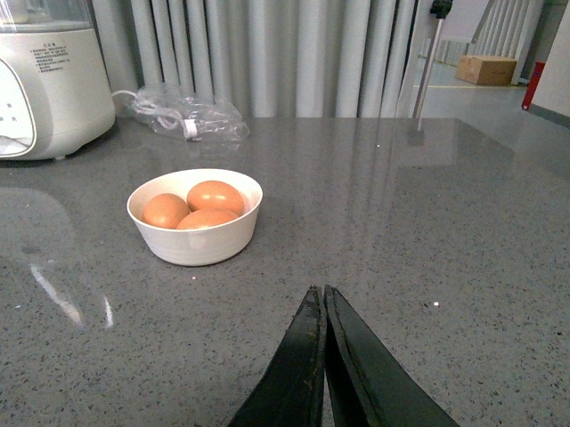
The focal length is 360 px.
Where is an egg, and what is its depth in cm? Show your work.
Position in the image: (208, 193)
Edge pixels: (187, 194), (242, 199)
Size in pixels = sqrt((242 - 187)^2 + (199 - 194)^2) = 55 px
Real size: about 5.5 cm
Distance = focal length * real size / size in pixels = 360 * 5.5 / 55 = 36.0 cm
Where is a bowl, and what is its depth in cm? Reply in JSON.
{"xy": [210, 245], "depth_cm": 29.1}
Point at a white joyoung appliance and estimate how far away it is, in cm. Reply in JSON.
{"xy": [56, 100], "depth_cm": 46.8}
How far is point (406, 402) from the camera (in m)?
0.060
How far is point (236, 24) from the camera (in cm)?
66.6
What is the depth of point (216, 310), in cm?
27.0
